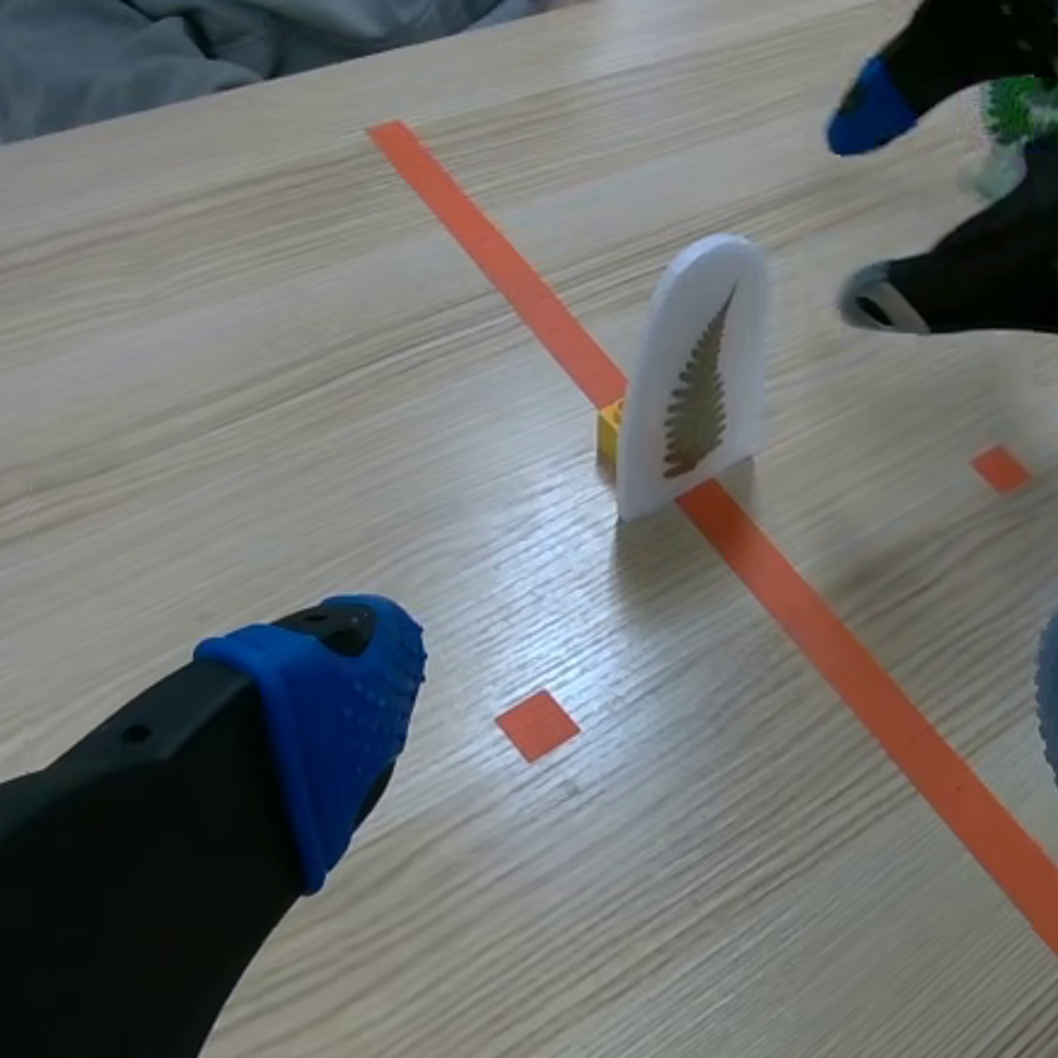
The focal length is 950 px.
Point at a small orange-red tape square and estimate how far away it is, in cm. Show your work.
Location: (537, 723)
Edges: (513, 742), (562, 707)
Size in the image = √((562 - 513)² + (742 - 707)²) = 60 px
True size ≈ 1.9 cm
Depth = focal length × true size / size in the image = 950 × 1.9 / 60 = 30.1 cm
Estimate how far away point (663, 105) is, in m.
0.494
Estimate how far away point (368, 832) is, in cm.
28.4
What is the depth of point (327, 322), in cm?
39.5
